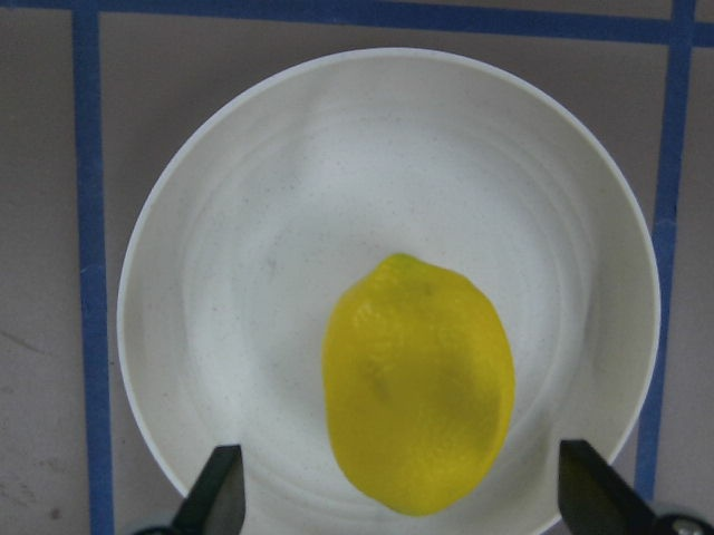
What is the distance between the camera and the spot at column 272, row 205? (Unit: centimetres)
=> I'd say 20.1 centimetres.
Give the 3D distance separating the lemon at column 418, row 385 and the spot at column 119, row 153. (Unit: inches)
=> About 5.6 inches, straight-line.
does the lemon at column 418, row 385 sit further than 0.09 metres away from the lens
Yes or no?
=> Yes.
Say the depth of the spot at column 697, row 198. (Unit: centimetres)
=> Estimated at 21.5 centimetres.
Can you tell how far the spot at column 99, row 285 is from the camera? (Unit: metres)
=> 0.206 metres from the camera.
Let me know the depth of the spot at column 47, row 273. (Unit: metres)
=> 0.204 metres, roughly.
